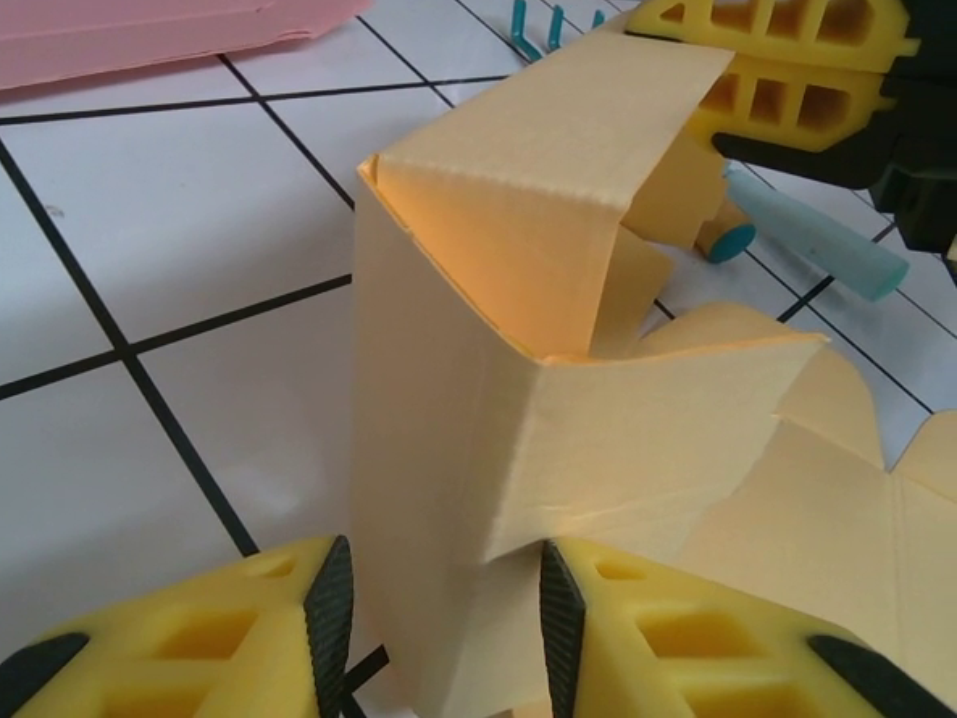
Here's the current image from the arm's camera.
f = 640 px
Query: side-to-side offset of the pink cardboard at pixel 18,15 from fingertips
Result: 161 millimetres to the left.
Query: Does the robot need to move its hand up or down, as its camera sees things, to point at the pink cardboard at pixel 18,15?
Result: Up.
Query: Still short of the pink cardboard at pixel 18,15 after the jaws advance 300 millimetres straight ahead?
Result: No.
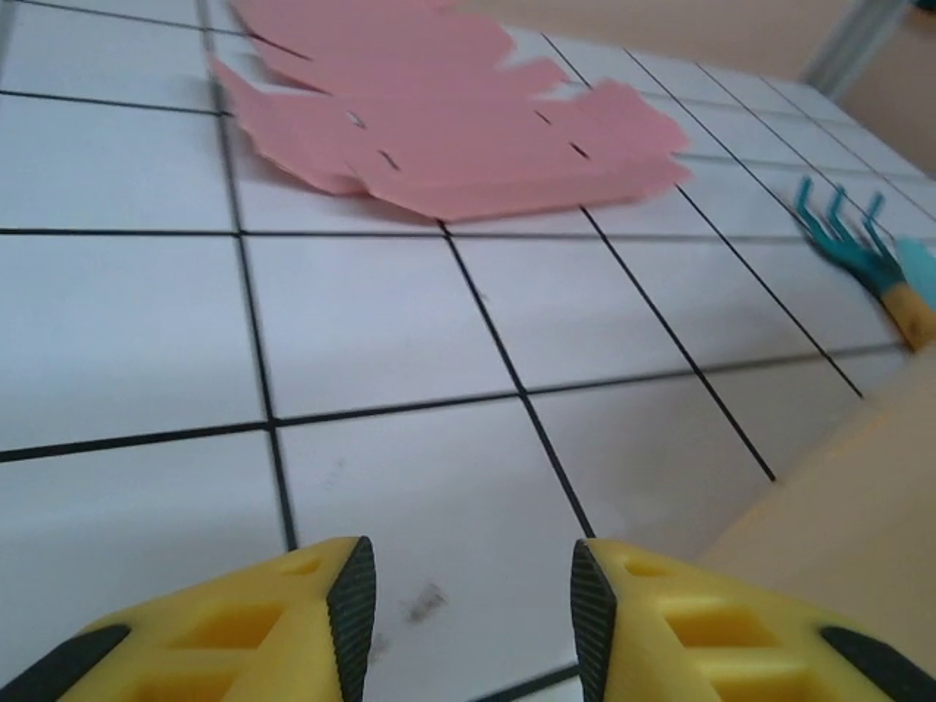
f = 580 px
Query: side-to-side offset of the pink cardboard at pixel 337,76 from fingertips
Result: 85 millimetres to the left.
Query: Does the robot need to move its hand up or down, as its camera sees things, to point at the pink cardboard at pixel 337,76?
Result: Up.
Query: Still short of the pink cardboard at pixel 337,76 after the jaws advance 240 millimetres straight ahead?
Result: Yes.
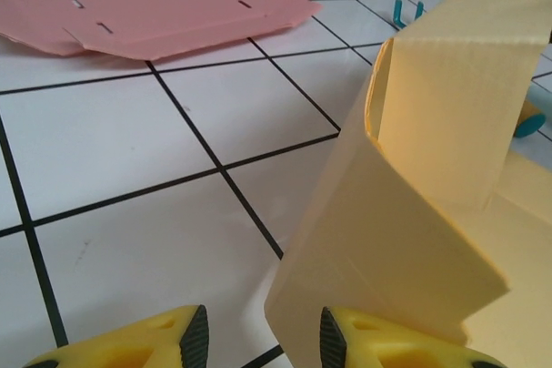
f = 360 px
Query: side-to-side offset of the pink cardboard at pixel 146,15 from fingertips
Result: 98 millimetres to the left.
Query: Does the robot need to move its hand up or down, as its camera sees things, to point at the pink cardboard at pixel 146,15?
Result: Up.
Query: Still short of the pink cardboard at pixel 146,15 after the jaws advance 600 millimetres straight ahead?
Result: No.
